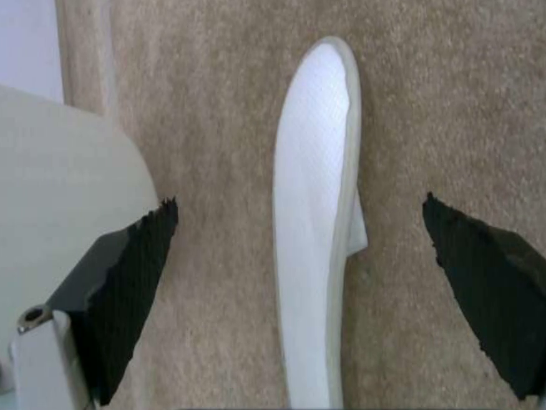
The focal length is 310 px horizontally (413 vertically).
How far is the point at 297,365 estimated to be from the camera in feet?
0.806

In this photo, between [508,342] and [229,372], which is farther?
[229,372]

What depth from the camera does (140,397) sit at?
0.482 m

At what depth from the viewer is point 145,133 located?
1.517 feet

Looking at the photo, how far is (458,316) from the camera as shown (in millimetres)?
193

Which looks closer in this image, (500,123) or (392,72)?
(500,123)

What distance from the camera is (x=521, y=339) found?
0.074 meters

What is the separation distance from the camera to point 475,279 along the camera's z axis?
91mm

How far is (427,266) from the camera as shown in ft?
0.672

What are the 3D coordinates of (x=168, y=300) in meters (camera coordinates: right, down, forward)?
(-0.146, 0.100, 0.424)

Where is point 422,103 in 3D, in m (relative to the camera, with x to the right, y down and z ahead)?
(0.103, -0.053, 0.209)

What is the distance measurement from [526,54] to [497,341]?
147 millimetres

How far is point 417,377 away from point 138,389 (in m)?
0.442

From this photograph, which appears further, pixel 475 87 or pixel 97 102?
pixel 97 102

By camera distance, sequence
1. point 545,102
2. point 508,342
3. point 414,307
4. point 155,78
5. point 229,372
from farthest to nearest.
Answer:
point 155,78 → point 229,372 → point 414,307 → point 545,102 → point 508,342

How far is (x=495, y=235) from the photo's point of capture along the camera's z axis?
88 mm

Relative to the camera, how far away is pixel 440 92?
200mm

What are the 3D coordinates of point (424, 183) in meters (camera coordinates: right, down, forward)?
(0.105, -0.011, 0.209)

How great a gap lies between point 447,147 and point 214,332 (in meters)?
0.285

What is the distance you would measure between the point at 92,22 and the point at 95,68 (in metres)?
0.074

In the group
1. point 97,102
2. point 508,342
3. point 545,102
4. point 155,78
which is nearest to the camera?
point 508,342

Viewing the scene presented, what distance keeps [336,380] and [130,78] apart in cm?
46.0

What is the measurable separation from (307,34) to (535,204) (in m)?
0.194
